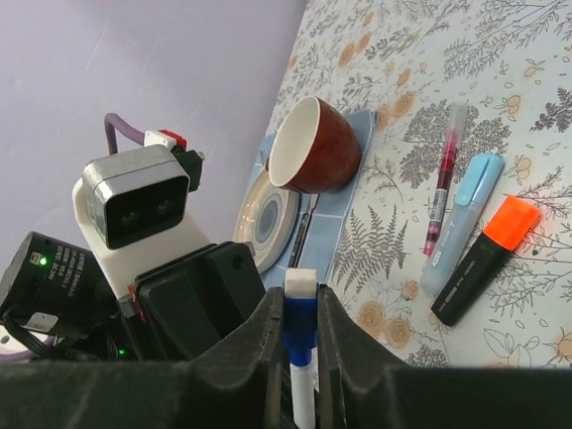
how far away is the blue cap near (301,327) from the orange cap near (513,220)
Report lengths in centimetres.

19.9 cm

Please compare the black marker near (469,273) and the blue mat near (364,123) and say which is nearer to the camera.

the black marker

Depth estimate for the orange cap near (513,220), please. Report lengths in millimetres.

270 mm

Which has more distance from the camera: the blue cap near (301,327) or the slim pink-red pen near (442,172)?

the slim pink-red pen

